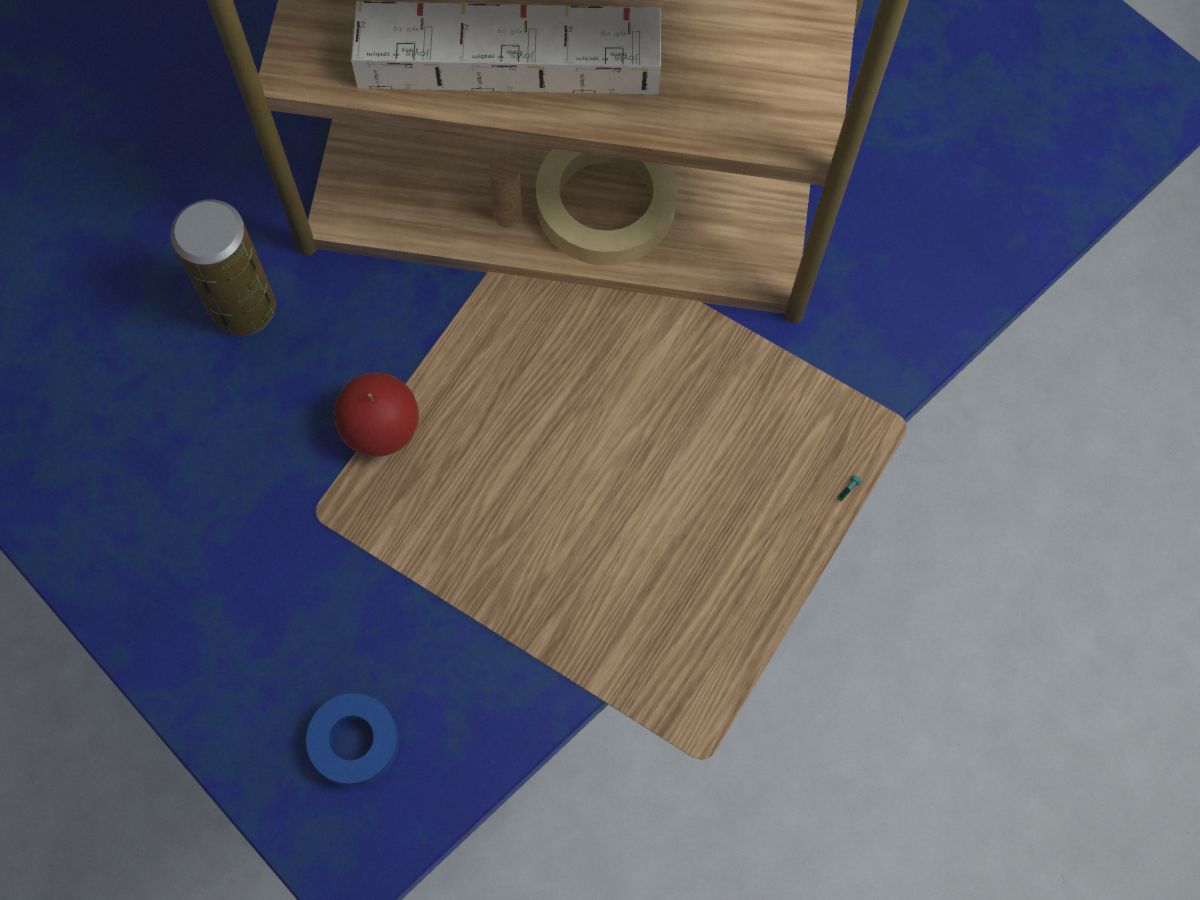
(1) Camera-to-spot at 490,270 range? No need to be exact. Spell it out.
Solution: one hundred twenty-three centimetres
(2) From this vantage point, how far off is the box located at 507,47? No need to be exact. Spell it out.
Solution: one hundred one centimetres
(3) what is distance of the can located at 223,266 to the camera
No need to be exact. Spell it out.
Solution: one hundred ten centimetres
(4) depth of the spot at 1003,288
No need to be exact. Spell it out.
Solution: one hundred twenty-four centimetres
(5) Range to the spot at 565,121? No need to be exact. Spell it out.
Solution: one hundred three centimetres
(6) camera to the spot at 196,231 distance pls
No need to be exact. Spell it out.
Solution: one hundred nine centimetres
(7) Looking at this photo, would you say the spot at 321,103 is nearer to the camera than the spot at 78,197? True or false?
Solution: true
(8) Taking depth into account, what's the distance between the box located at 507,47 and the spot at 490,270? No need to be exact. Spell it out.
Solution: twenty-six centimetres
